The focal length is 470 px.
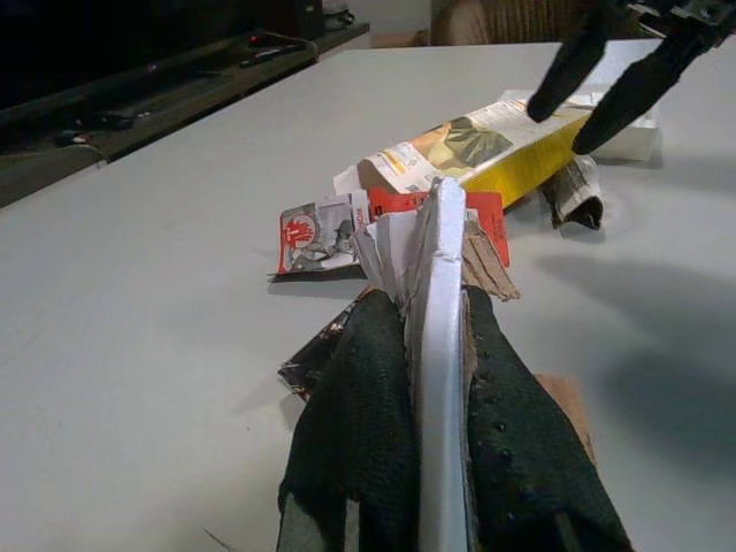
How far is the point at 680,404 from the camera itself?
0.689 ft

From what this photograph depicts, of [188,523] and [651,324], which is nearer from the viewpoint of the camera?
[188,523]

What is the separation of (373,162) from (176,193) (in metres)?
0.234

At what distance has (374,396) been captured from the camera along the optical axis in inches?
2.51

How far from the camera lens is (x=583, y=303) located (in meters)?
0.269

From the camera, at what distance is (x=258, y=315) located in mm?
295

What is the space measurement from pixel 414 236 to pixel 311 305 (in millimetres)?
198

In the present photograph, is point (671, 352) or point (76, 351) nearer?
point (671, 352)

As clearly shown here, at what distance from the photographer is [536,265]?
30.4cm

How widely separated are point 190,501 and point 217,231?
0.237 m

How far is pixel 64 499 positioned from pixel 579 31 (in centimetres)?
35.1

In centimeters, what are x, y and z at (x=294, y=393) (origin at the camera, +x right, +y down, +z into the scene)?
(-4.1, 5.7, 23.8)

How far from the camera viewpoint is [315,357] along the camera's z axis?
0.207 meters

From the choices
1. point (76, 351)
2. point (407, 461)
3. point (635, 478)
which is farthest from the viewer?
point (76, 351)

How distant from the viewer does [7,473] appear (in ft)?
0.726

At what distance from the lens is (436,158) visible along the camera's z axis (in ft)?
1.055

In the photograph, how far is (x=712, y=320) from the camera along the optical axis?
248mm

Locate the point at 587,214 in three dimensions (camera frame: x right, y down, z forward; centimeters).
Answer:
(14.9, -4.7, 32.8)

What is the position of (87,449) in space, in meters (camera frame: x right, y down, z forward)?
(-0.140, 0.081, 0.226)

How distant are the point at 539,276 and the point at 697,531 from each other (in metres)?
0.156

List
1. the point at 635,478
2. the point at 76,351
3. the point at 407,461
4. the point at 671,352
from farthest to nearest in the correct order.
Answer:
the point at 76,351
the point at 671,352
the point at 635,478
the point at 407,461

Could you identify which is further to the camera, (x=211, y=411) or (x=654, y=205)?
(x=654, y=205)

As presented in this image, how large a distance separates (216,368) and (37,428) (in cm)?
9.3
